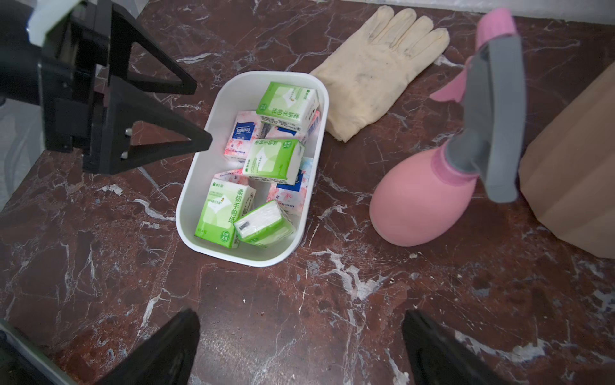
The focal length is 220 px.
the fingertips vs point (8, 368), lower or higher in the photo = higher
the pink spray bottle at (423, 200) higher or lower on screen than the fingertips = higher
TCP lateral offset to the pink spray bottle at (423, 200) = right: 10.1 cm
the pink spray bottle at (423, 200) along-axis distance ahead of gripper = 9.7 cm
